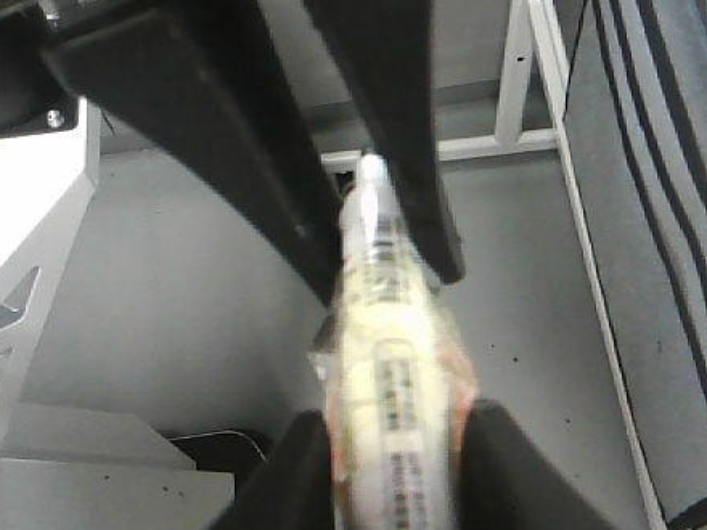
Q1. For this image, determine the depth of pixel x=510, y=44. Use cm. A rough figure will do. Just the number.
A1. 99

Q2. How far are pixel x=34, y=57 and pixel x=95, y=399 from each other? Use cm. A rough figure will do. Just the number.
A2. 83

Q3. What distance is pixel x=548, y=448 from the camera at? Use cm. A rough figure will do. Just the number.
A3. 105

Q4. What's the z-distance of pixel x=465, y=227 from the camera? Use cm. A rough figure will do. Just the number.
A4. 121

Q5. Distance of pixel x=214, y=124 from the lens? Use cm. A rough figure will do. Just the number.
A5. 12

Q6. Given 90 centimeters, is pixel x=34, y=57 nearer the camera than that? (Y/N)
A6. Y

